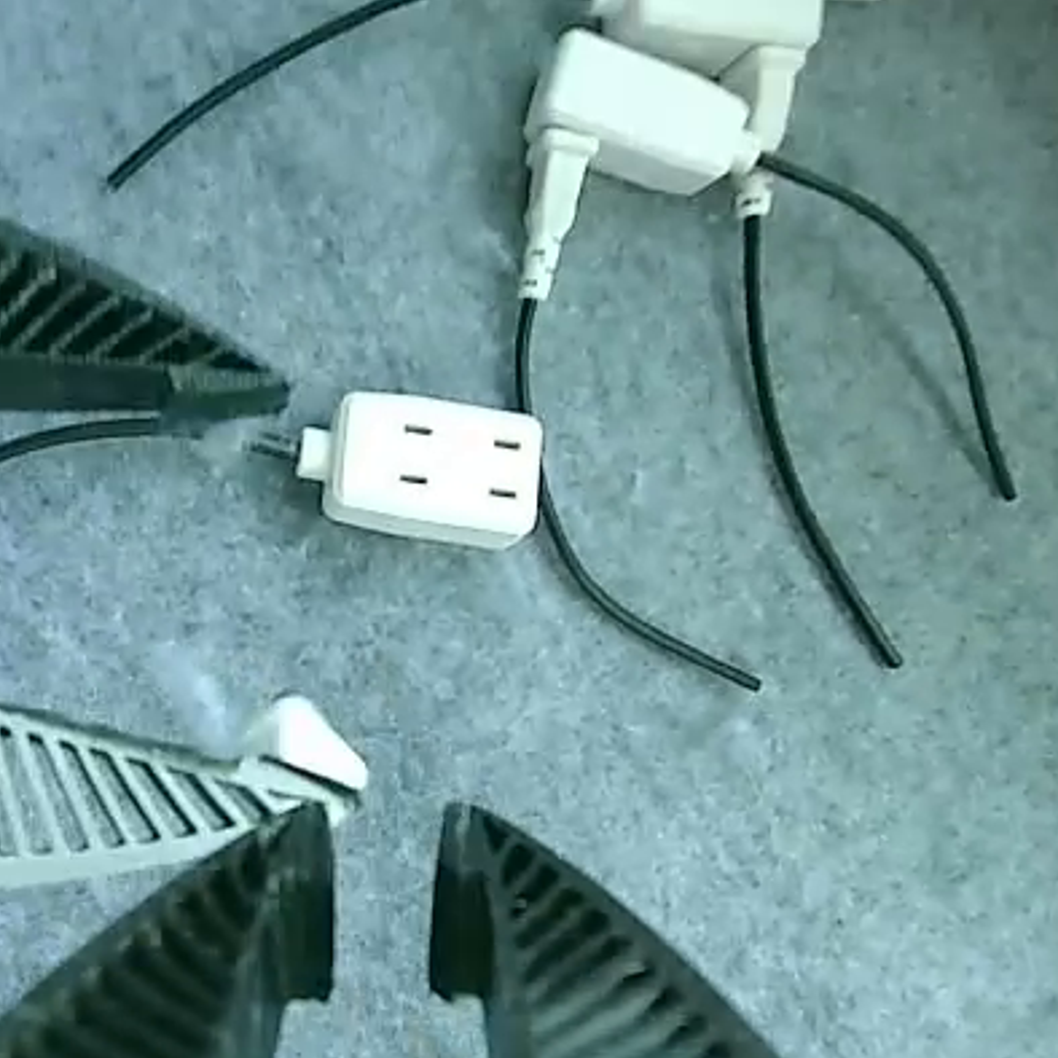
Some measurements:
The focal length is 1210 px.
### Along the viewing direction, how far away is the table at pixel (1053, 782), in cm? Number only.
34.8

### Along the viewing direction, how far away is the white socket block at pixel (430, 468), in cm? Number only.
28.2

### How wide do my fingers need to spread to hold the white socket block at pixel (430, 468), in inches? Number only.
1.3

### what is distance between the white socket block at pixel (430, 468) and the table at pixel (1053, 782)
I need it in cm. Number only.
20.7

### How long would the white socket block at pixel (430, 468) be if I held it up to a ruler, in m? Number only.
0.057

